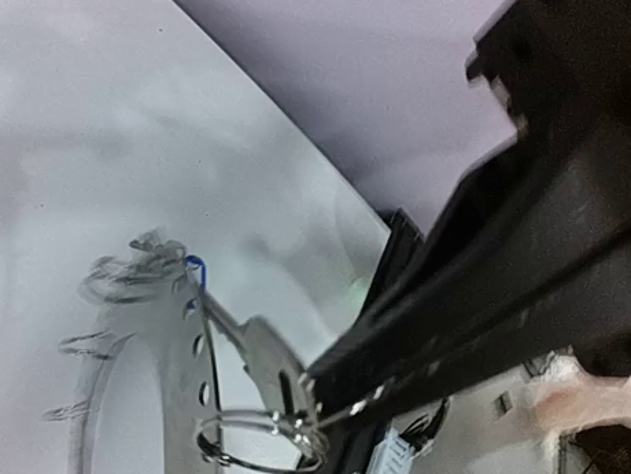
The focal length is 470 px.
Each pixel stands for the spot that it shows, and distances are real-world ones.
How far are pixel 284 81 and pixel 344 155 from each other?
14.0cm

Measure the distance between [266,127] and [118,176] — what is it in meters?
0.236

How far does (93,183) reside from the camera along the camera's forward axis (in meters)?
0.360

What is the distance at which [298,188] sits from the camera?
1.817ft

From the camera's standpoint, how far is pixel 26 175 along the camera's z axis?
31.8 cm

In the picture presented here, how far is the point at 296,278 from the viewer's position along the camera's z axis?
479 mm

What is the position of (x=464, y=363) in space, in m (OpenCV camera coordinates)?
(0.022, 0.018, 0.064)

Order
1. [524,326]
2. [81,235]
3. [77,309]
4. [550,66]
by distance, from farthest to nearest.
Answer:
[81,235], [77,309], [550,66], [524,326]

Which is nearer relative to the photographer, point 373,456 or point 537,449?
point 373,456

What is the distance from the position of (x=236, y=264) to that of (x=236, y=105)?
22.2 cm

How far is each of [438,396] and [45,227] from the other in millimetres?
331

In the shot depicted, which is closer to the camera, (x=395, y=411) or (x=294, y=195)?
(x=395, y=411)

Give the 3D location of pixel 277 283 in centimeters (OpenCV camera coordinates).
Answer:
(-3.7, 4.5, 45.5)

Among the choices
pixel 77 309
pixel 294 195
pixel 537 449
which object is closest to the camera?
pixel 77 309

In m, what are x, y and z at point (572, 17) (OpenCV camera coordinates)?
(0.050, -0.042, 0.075)

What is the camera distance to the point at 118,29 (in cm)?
46.9

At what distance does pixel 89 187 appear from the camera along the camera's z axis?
35.5cm

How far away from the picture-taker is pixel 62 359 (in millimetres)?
277

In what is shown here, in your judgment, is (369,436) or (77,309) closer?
(77,309)

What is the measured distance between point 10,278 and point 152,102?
0.247 meters

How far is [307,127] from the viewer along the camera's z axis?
683 mm

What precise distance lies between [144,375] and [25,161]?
0.194m

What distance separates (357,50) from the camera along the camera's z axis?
1.953 ft
